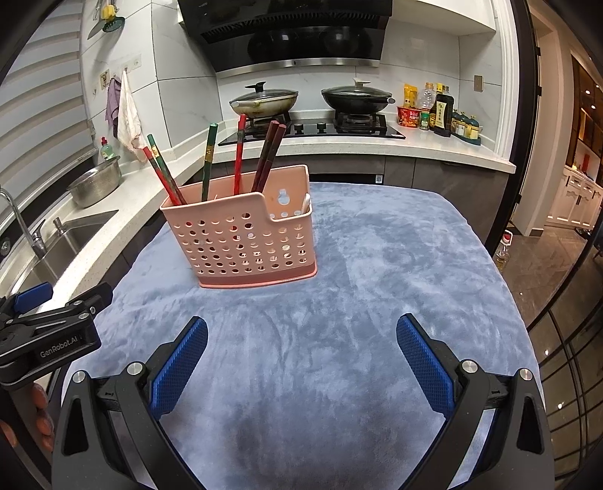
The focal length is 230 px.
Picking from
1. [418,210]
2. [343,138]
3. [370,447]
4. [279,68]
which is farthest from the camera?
[279,68]

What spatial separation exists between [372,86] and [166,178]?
1257 millimetres

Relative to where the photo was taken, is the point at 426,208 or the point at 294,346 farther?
the point at 426,208

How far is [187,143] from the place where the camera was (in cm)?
84.5

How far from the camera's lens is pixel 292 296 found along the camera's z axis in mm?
304

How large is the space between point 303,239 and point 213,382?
20.4 centimetres

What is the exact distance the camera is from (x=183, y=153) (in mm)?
831

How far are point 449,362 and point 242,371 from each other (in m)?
0.225

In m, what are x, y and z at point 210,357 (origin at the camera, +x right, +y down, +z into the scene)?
(-0.111, 0.125, 0.244)

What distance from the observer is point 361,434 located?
0.167 meters

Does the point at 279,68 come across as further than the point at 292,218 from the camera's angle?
Yes

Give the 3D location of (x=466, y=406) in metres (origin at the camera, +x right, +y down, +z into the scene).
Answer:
(0.046, 0.043, 0.043)

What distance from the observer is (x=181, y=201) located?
287mm

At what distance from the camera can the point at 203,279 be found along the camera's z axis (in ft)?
1.080

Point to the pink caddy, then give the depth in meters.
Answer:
(241, 241), 0.280 meters

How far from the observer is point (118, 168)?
656mm

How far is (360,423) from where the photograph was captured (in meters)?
0.176

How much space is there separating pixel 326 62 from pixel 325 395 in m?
1.343
